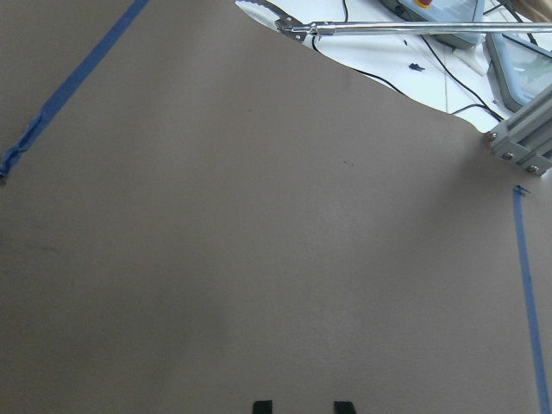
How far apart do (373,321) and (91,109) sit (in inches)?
9.57

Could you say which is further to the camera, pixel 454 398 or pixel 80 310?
pixel 454 398

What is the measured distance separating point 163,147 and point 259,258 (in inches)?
4.06

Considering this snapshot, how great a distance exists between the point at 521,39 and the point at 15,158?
3.038 ft

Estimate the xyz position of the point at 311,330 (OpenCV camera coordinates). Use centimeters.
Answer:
(2.2, 7.7, 25.5)

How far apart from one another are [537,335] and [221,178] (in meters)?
0.283

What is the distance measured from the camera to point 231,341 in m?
0.233

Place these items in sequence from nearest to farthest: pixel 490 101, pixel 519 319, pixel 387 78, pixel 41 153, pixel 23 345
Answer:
1. pixel 23 345
2. pixel 41 153
3. pixel 519 319
4. pixel 387 78
5. pixel 490 101

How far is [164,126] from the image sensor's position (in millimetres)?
292

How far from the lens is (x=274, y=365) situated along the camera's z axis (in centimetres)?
23.6

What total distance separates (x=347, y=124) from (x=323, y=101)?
3.1 cm

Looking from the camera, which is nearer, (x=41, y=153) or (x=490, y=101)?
(x=41, y=153)

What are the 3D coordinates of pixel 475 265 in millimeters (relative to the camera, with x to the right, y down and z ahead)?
(167, 47, 337)

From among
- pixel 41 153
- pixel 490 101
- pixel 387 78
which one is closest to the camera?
pixel 41 153

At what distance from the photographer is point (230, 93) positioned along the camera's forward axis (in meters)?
0.333

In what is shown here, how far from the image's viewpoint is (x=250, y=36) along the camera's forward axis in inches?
14.90

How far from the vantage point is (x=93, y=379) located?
0.200 meters

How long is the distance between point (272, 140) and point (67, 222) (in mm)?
162

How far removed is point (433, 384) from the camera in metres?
0.267

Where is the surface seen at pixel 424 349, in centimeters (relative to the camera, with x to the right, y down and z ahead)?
(10.3, 9.7, 27.8)

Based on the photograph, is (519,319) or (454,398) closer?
(454,398)

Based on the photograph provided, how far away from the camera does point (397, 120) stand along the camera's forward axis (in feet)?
1.303

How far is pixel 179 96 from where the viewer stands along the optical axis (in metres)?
0.311
